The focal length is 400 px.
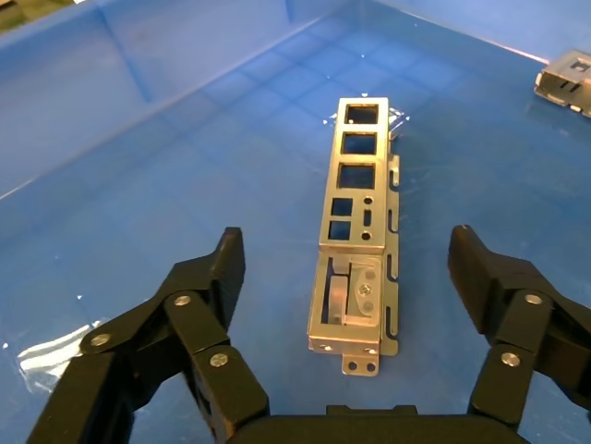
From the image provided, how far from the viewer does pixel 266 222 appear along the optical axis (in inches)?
8.07

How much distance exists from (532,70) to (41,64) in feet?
0.932

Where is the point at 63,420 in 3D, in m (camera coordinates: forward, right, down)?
(0.078, -0.044, 0.038)

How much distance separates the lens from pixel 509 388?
7.7 cm

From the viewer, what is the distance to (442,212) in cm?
19.3

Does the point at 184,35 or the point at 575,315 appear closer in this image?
the point at 575,315

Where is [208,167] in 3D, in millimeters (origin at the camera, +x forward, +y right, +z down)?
(233, -49, -31)

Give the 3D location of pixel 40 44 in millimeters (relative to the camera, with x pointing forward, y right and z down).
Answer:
(217, -132, -91)

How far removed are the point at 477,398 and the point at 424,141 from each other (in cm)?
17.0

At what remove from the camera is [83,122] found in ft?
0.814

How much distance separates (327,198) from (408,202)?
0.053 meters

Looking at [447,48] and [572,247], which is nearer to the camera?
[572,247]

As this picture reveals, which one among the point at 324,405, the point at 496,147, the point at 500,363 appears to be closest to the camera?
the point at 500,363

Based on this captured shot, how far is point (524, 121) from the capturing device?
0.717ft

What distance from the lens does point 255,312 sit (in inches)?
7.02

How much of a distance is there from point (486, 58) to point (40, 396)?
30.3 cm

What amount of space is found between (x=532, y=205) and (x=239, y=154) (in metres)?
0.158

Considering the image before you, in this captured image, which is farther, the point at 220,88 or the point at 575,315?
the point at 220,88

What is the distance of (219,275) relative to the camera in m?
0.127

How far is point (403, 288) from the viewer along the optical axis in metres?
0.174

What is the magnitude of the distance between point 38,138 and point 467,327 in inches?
9.76

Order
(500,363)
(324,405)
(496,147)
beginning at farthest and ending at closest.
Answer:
(496,147)
(324,405)
(500,363)

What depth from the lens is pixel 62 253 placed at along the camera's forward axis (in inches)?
8.32
